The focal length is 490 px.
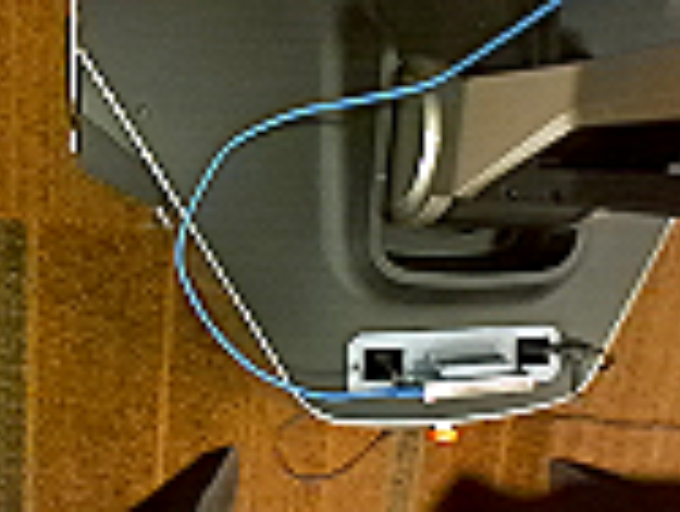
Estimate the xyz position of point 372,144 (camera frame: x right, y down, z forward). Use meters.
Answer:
(0.024, -0.086, 0.382)

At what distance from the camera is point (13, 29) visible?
573 mm

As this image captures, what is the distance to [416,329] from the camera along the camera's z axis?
1.501ft

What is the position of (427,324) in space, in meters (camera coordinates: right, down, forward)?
(0.079, 0.063, 0.460)

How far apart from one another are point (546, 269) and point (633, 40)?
259 mm

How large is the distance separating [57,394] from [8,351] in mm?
89

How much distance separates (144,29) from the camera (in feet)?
1.175

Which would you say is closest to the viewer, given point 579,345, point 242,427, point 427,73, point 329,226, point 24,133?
point 427,73

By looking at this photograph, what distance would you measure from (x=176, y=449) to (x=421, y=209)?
0.589 meters

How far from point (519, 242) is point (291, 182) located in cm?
24.8

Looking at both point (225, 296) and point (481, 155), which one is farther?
point (225, 296)

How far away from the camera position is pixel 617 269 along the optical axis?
0.531 meters

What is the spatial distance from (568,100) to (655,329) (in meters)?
0.956

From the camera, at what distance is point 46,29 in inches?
23.03

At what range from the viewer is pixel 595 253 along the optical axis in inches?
20.54

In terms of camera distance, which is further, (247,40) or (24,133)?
(24,133)

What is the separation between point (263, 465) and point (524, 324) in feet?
1.669

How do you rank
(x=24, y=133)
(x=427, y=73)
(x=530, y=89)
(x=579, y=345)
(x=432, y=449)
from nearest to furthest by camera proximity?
(x=530, y=89), (x=427, y=73), (x=579, y=345), (x=24, y=133), (x=432, y=449)

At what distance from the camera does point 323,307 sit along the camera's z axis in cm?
42.4

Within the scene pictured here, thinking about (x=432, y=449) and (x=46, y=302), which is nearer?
(x=46, y=302)

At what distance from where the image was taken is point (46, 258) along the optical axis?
629 mm

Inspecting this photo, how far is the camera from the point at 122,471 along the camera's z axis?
2.363 feet

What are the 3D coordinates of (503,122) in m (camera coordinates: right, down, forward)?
(0.096, -0.079, 0.302)
